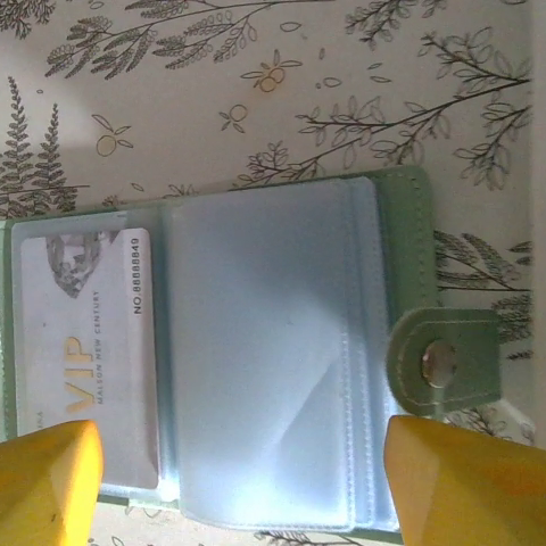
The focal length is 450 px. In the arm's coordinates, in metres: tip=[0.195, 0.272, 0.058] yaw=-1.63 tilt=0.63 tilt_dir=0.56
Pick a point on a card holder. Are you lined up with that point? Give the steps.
Card holder: pixel (288, 353)
Going straight down, the gripper lands at: (287, 406)
Offset right in the picture ≈ 0.001 m
Offset up in the picture ≈ 0.014 m
Picture right, in the arm's axes = (cos(yaw), sin(yaw)) = (cos(-1.63), sin(-1.63)) = (-0.059, -0.998)
Picture up, in the arm's axes = (-sin(yaw), cos(yaw)) = (0.998, -0.059)
Move = offset right × picture right + offset up × picture up = 0.001 × (-0.059, -0.998) + 0.014 × (0.998, -0.059) = (0.014, -0.002) m
New position = tip + move = (0.195, 0.272) + (0.014, -0.002) = (0.209, 0.270) m
Distance to move = √(0.014² + (-0.002)²) = 0.014 m
Lined up (within 0.02 m)? 0.014 < 0.02, so yes
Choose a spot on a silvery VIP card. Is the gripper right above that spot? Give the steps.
Silvery VIP card: pixel (83, 306)
Going straight down, the gripper lands at: (287, 406)
Offset right in the picture ≈ -0.071 m
Offset up in the picture ≈ 0.028 m
Picture right, in the arm's axes = (cos(yaw), sin(yaw)) = (cos(-1.63), sin(-1.63)) = (-0.059, -0.998)
Picture up, in the arm's axes = (-sin(yaw), cos(yaw)) = (0.998, -0.059)
Move = offset right × picture right + offset up × picture up = -0.071 × (-0.059, -0.998) + 0.028 × (0.998, -0.059) = (0.032, 0.069) m
New position = tip + move = (0.195, 0.272) + (0.032, 0.069) = (0.227, 0.341) m
Distance to move = √(0.032² + 0.069²) = 0.076 m
Lined up (within 0.02 m)? 0.076 ≥ 0.02, so no
